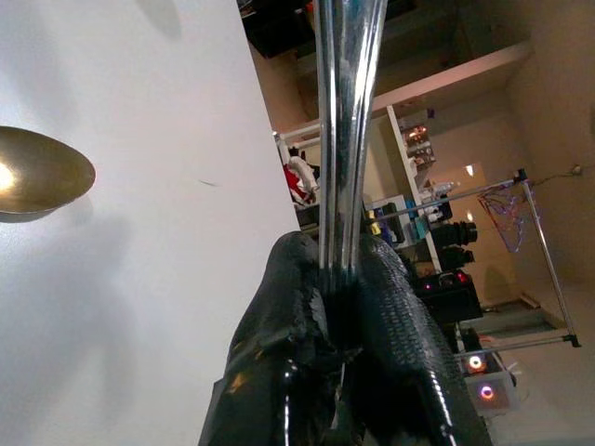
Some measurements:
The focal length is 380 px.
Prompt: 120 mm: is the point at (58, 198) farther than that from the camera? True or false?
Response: True

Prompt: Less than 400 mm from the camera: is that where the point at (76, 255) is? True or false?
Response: True

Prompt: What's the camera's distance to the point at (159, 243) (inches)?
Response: Roughly 9.7 in from the viewpoint.

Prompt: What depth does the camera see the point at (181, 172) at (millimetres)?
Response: Somewhere near 301 mm.

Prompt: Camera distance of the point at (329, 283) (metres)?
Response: 0.070 m, roughly.

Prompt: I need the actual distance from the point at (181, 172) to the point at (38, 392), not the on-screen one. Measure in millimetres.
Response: About 185 mm.

